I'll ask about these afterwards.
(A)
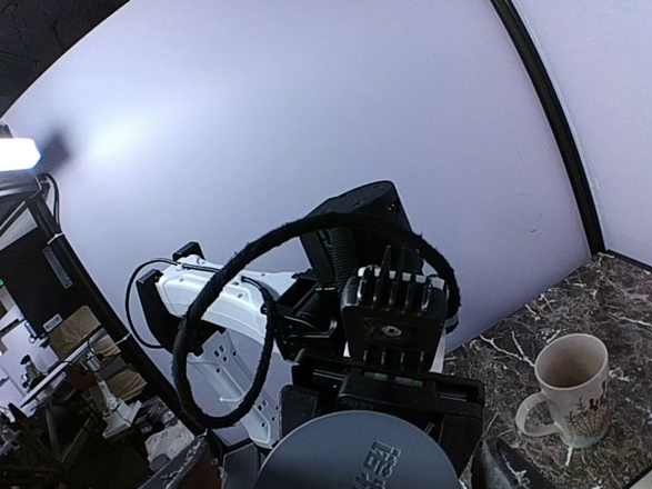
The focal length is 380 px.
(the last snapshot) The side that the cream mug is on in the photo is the right.
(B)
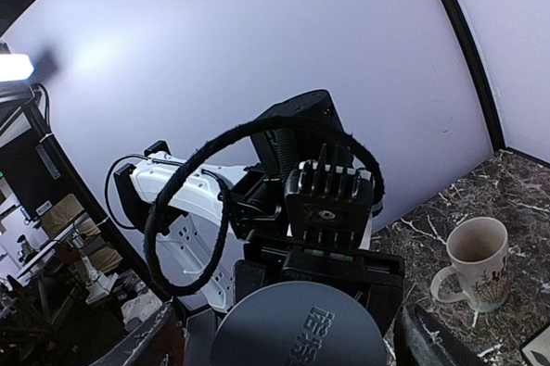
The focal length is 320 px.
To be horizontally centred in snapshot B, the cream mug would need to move left.
